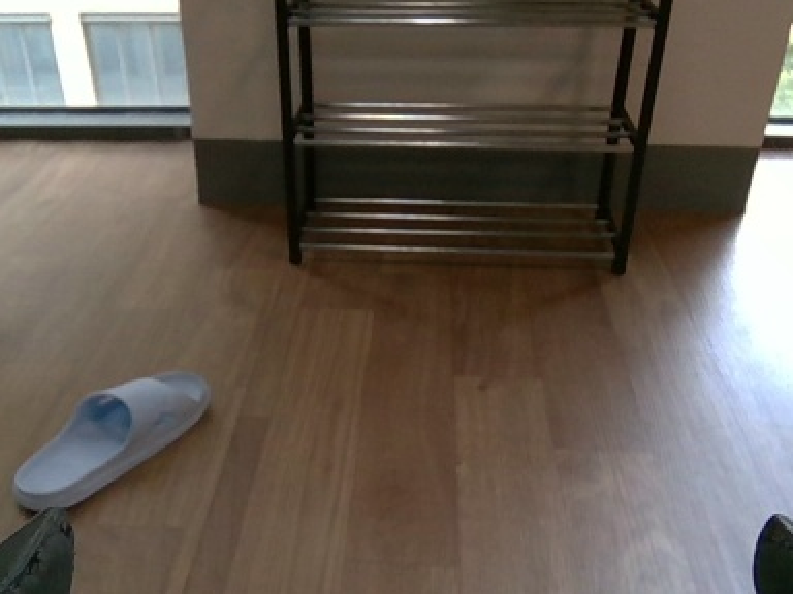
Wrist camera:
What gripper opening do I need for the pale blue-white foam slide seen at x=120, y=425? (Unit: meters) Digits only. 0.094
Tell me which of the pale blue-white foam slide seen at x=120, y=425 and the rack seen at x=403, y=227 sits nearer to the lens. pale blue-white foam slide
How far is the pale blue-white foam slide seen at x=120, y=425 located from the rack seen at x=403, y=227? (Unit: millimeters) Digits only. 660
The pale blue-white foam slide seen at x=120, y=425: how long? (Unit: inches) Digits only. 9.2
